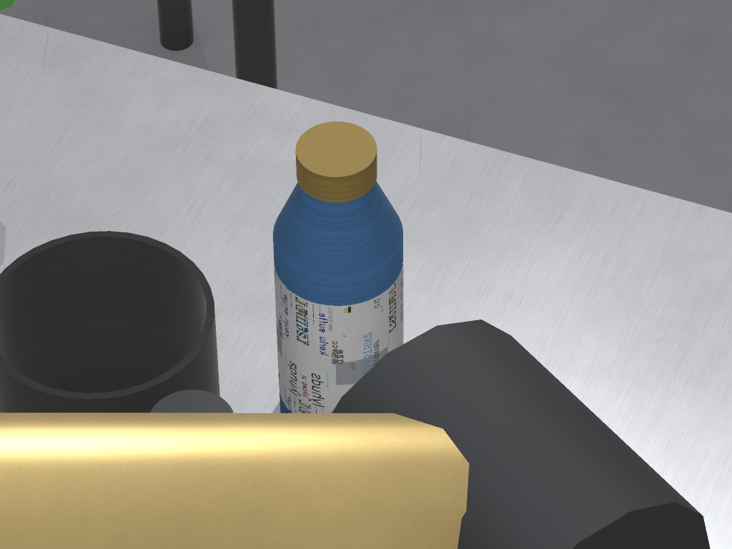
deeper of the spot at (18, 171) and the bottle near (335, 270):
The spot at (18, 171).
the spot at (53, 383) camera distance:
1.26 meters.
lens-to-spot at (462, 116) distance:
2.58 meters.
the spot at (579, 49) range from camera:
2.64 meters.
camera-to-spot at (530, 509) distance:
0.87 meters.
depth to the spot at (622, 399):
1.29 meters.
camera depth of the spot at (58, 248):
1.22 meters.
